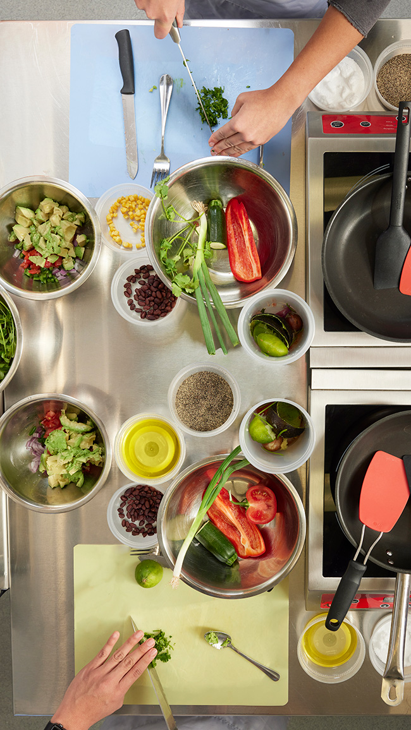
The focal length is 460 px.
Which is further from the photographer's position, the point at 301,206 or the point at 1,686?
the point at 1,686

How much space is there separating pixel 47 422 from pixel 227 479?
46 centimetres

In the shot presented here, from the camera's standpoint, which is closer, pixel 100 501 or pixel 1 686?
pixel 100 501

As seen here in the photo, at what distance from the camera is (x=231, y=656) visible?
47.3 inches

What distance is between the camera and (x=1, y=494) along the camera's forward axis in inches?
46.7

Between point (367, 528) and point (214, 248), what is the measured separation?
0.76 m

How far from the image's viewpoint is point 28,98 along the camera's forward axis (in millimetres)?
1193

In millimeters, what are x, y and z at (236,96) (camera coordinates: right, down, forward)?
(79, -674, 1166)

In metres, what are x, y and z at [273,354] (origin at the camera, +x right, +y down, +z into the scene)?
(0.16, -0.02, 1.06)

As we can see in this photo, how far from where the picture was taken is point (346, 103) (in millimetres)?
1125

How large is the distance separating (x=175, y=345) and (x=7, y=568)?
72cm

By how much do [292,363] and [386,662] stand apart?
2.35 ft

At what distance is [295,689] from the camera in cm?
119

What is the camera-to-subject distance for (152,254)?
1025 millimetres

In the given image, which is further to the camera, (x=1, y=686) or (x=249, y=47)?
(x=1, y=686)

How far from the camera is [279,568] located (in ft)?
3.51

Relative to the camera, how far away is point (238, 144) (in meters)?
1.03

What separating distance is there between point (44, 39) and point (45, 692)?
169 cm

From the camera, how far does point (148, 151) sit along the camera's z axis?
118 centimetres

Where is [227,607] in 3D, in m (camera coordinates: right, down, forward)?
(0.06, 0.63, 1.20)

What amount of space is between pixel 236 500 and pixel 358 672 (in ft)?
1.81
